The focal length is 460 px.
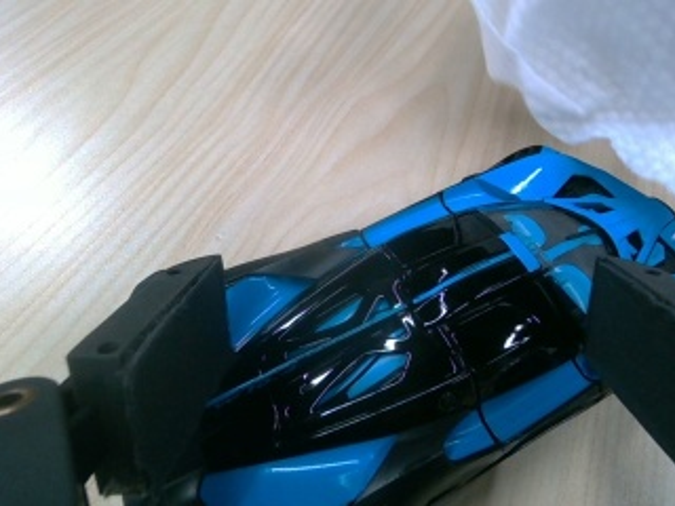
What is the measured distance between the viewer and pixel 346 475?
0.084m

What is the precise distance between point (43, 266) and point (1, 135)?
0.239 ft

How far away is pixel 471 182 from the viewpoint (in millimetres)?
129

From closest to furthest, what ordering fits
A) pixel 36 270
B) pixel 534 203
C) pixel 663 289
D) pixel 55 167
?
pixel 663 289 → pixel 534 203 → pixel 36 270 → pixel 55 167

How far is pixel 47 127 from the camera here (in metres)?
0.186

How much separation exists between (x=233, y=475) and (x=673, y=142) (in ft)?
0.426

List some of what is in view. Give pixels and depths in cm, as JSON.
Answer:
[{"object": "wipe", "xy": [657, 95], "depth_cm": 11.4}]

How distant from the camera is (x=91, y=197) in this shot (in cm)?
16.4

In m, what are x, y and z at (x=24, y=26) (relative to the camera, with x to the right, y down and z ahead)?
(-0.152, -0.111, 0.231)

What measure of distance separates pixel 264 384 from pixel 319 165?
0.100 meters

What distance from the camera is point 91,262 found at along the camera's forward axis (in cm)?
14.8

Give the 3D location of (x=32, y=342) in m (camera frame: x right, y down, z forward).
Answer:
(-0.085, 0.025, 0.133)

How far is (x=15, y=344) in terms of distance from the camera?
0.435ft

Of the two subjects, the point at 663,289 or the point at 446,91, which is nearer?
the point at 663,289

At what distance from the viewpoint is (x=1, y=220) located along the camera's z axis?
15.9 centimetres

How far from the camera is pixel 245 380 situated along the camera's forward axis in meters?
0.084

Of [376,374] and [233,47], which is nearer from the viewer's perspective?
[376,374]

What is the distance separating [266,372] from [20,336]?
3.56 inches
